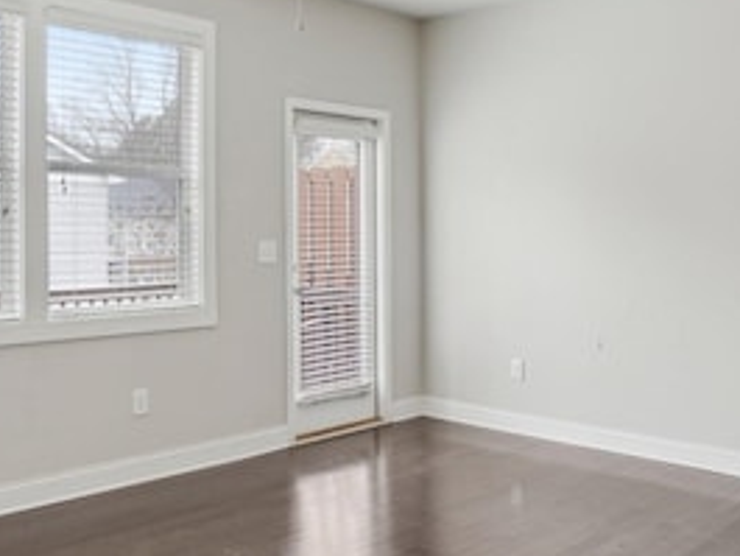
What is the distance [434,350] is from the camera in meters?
6.23

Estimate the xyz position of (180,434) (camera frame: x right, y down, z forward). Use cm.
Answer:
(-104, 85, 483)

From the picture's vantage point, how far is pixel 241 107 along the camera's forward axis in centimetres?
504

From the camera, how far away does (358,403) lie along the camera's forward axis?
591 cm

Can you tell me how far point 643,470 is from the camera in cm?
482

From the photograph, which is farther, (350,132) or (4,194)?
(350,132)

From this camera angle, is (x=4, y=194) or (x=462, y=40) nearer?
(x=4, y=194)

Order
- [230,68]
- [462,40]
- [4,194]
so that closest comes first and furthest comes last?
[4,194], [230,68], [462,40]

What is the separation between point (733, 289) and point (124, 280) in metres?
3.26

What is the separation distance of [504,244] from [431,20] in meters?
1.68

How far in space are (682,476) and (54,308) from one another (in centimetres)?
338

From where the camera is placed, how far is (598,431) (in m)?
5.32

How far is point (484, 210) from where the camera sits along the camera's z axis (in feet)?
19.3

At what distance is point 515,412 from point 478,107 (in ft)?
6.68

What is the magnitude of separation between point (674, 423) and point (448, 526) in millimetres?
1762

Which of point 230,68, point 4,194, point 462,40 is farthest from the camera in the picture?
point 462,40

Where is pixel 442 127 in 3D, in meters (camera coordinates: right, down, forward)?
(0.51, -1.06, 6.08)

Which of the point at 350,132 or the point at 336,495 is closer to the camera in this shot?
the point at 336,495

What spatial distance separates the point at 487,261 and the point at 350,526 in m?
2.45

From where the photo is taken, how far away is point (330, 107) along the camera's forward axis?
5.54 meters

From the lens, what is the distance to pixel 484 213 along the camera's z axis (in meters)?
5.87

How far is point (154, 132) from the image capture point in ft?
15.4

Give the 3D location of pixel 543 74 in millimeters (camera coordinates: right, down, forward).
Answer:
(1099, -1296, 5499)
